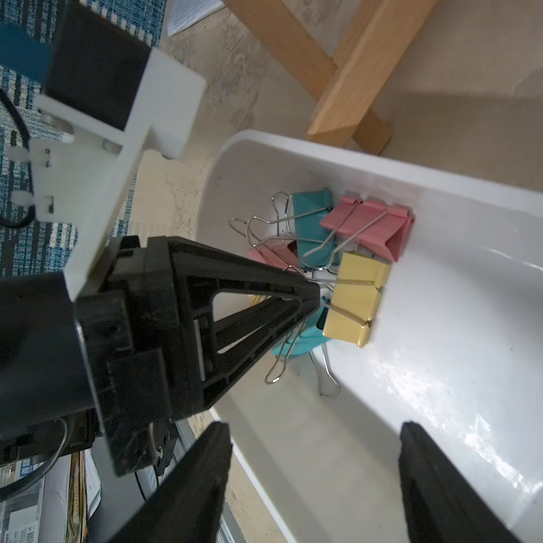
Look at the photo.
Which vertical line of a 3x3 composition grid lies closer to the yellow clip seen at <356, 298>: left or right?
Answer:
right
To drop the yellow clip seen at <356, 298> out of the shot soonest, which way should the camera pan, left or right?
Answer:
left
